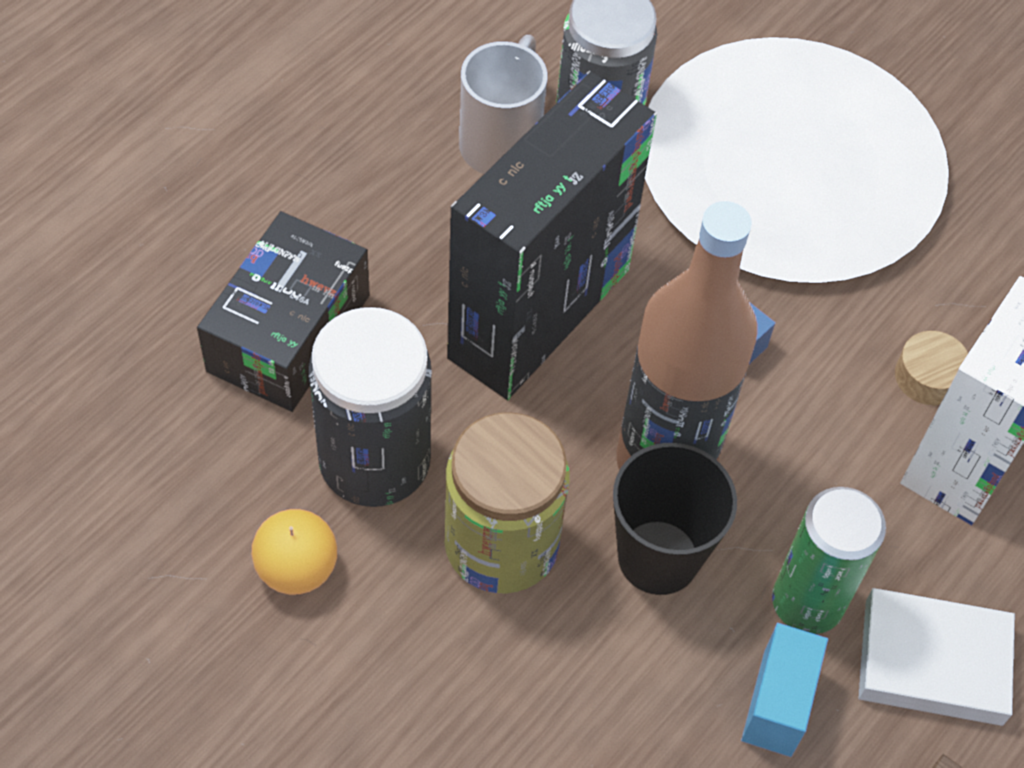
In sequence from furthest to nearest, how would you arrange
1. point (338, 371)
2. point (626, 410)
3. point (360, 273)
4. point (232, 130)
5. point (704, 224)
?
point (232, 130) → point (360, 273) → point (626, 410) → point (338, 371) → point (704, 224)

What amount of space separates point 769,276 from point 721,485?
243 mm

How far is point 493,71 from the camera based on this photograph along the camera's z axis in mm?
1405

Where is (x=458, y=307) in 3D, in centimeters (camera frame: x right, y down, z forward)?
(-3.9, -5.6, 125.4)

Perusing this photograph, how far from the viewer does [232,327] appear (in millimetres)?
1257

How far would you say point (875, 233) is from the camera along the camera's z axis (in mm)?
1396

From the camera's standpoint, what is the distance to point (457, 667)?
47.13 inches

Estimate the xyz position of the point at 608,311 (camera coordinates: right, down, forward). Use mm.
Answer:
(77, -58, 1357)

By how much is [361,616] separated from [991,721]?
447mm

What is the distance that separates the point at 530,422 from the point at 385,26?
502 mm

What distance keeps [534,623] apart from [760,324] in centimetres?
29.5

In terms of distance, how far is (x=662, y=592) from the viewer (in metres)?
1.226

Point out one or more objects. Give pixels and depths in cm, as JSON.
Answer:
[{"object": "jar", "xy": [505, 502], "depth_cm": 112.2}, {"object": "cylinder", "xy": [929, 366], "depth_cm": 131.4}]

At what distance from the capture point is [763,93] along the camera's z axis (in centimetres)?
147.5

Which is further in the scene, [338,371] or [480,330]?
[480,330]

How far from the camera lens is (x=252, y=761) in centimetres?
115.6

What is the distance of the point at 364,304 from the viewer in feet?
4.430
